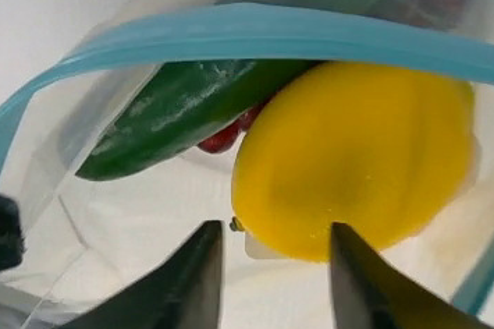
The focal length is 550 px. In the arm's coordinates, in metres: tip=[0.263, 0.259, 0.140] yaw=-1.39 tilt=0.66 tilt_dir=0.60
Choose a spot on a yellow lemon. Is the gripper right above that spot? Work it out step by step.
Yellow lemon: pixel (366, 145)
Spot straight below the gripper: (304, 199)
Error right in the picture ≈ 0.019 m
Error up in the picture ≈ 0.019 m
Picture right, in the arm's axes = (cos(yaw), sin(yaw)) = (cos(-1.39), sin(-1.39)) = (0.180, -0.984)
Picture up, in the arm's axes = (-sin(yaw), cos(yaw)) = (0.984, 0.180)
Move = error right × picture right + error up × picture up = 0.019 × (0.180, -0.984) + 0.019 × (0.984, 0.180) = (0.022, -0.015) m
New position = tip + move = (0.263, 0.259) + (0.022, -0.015) = (0.285, 0.244) m
Distance to move = √(0.022² + (-0.015)²) = 0.027 m
Lined up (within 0.02 m)? 0.027 ≥ 0.02, so no
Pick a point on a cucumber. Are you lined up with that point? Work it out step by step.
Cucumber: pixel (194, 95)
Spot straight below the gripper: (304, 199)
Error right in the picture ≈ -0.037 m
Error up in the picture ≈ 0.033 m
Picture right, in the arm's axes = (cos(yaw), sin(yaw)) = (cos(-1.39), sin(-1.39)) = (0.180, -0.984)
Picture up, in the arm's axes = (-sin(yaw), cos(yaw)) = (0.984, 0.180)
Move = error right × picture right + error up × picture up = -0.037 × (0.180, -0.984) + 0.033 × (0.984, 0.180) = (0.026, 0.042) m
New position = tip + move = (0.263, 0.259) + (0.026, 0.042) = (0.289, 0.301) m
Distance to move = √(0.026² + 0.042²) = 0.049 m
Lined up (within 0.02 m)? 0.049 ≥ 0.02, so no
